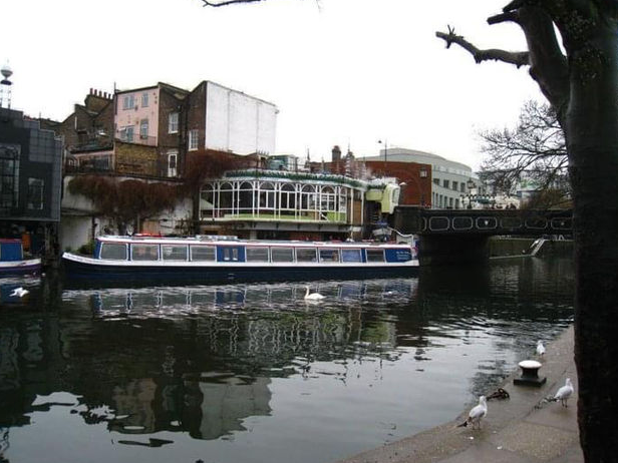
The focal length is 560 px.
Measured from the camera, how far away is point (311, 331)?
17.2 metres

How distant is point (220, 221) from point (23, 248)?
13.1 m

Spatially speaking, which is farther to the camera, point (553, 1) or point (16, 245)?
point (16, 245)

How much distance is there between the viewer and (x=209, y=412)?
9550 mm

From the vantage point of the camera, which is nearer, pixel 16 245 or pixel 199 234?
pixel 16 245

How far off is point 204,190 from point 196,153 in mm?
2964

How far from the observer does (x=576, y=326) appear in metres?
4.00

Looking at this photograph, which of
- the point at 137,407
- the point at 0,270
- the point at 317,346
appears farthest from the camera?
the point at 0,270

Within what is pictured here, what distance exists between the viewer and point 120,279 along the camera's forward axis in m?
28.1

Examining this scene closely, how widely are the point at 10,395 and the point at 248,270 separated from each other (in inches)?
849

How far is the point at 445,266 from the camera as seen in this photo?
175 feet

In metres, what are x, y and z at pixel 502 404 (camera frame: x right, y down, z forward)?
(3.08, 2.76, 8.83)

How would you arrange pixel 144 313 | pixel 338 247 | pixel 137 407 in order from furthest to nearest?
pixel 338 247 → pixel 144 313 → pixel 137 407

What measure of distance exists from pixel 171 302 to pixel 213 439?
14500 millimetres

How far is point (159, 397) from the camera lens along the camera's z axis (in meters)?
10.3

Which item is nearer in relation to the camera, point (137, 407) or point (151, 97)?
point (137, 407)

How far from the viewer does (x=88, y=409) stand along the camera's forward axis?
376 inches

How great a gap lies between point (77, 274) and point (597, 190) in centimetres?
2789

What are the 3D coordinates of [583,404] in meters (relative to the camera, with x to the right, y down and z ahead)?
(1.96, 1.24, 3.96)

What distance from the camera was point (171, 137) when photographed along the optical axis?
4497 cm

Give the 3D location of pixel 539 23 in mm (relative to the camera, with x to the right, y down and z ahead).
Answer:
(1668, -1508, 4023)

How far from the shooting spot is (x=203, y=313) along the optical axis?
1991 centimetres

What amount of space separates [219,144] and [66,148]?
12.8 metres
